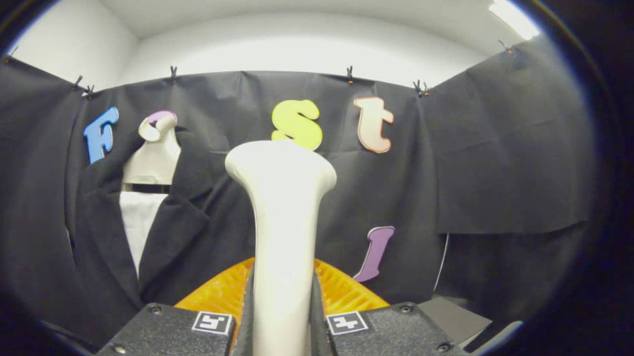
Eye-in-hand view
**Question:** Checking: how far is the spot at pixel column 256, row 278 from my camera right now? Round it.
**Answer:** about 4 inches

**Question:** how much deeper in the frame is the spot at pixel column 148, row 105 than the garment steamer seen at column 281, row 243
Round it.
**Answer:** about 20 inches

**Question:** Give me the difference in range between the cream mannequin torso seen at column 153, row 155 and the dark jacket seen at column 122, row 243, the first being farther. Round it.
**Answer:** about 3 inches

**Question:** Estimate the distance from the camera to the spot at pixel column 322, row 244. Round it.
**Answer:** about 29 inches

**Question:** Please tell me the depth of the spot at pixel column 381, row 51 as seen from the camera. Round it.
**Answer:** about 36 inches

**Question:** The spot at pixel column 372, row 306: more than 5.1 inches from the lens or not? True or false?
**Answer:** false

**Question:** How far does the spot at pixel column 435, row 271 lie from the point of view of this shot? Round it.
**Answer:** about 31 inches

